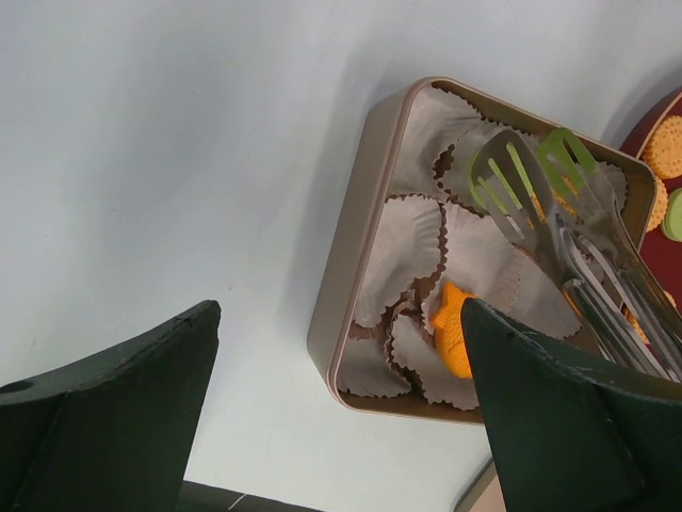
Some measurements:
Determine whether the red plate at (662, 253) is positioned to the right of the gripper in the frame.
yep

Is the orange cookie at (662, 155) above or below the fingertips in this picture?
above

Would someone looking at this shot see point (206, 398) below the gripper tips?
yep

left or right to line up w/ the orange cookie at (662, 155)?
right

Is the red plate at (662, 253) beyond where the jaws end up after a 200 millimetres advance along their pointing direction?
nope

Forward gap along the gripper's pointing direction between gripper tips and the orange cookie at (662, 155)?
179 millimetres

